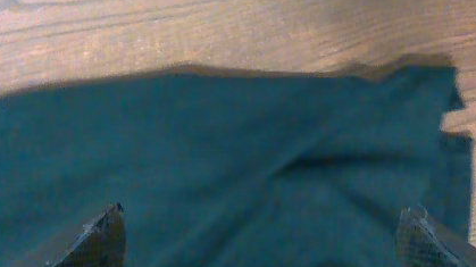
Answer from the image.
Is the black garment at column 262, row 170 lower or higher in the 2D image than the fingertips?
The black garment at column 262, row 170 is higher in the 2D image.
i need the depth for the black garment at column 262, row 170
It's 30.5 centimeters away.
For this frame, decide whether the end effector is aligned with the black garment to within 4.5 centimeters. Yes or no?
no
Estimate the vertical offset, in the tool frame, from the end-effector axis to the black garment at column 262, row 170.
Move the gripper 10.9 centimeters down.
